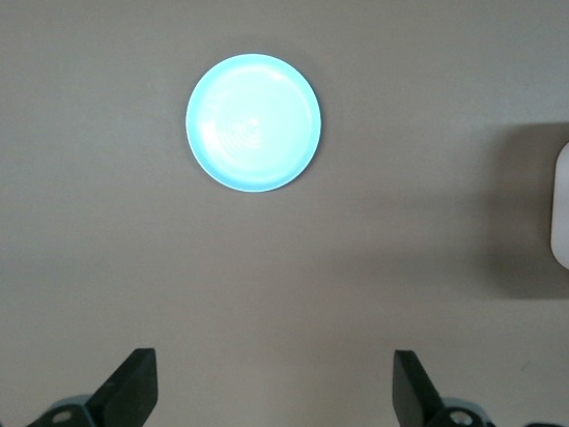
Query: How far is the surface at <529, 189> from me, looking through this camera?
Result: About 0.562 m from the camera.
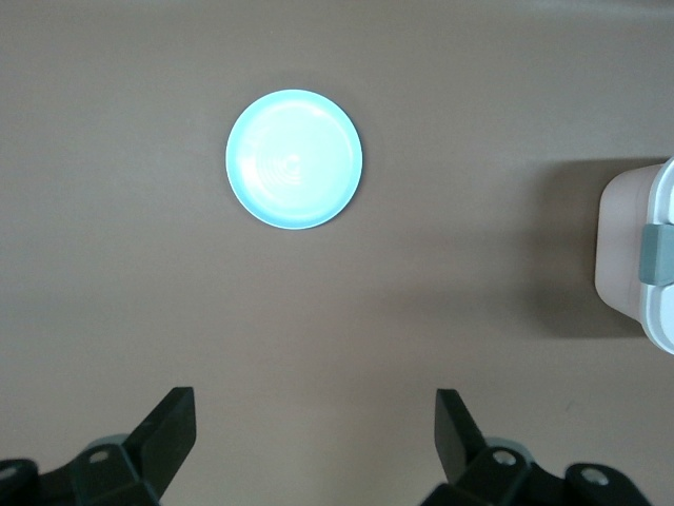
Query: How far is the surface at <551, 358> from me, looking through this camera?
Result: About 0.606 m from the camera.
